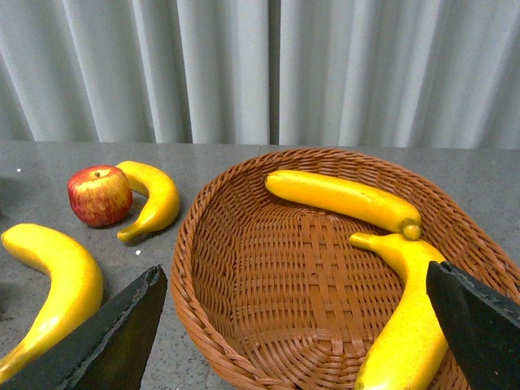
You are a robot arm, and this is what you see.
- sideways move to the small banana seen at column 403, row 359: 7.8 cm right
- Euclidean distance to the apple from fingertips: 33.0 cm
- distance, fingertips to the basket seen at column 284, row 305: 18.8 cm
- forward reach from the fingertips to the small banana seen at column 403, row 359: 4.3 cm
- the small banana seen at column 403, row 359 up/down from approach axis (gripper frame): 11.0 cm down
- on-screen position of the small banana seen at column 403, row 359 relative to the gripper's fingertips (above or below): below
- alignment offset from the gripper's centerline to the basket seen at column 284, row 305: 1.2 cm right, 14.7 cm down
